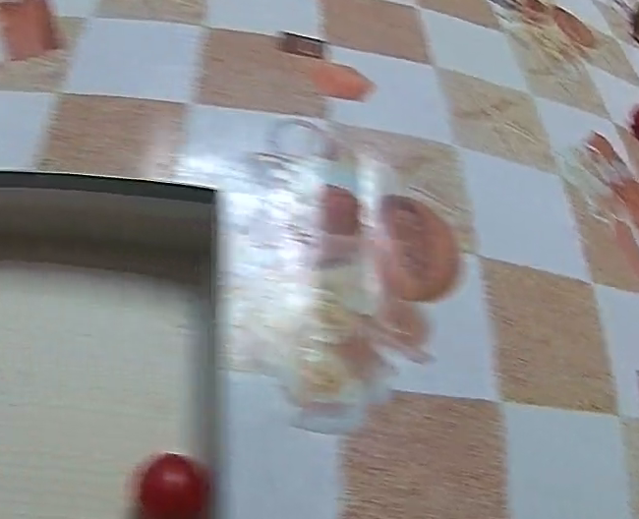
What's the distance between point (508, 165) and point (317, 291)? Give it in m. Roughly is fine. 0.14 m
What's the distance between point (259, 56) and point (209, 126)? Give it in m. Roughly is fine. 0.06 m
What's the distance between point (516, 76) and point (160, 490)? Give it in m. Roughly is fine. 0.32 m
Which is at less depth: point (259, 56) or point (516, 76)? point (259, 56)
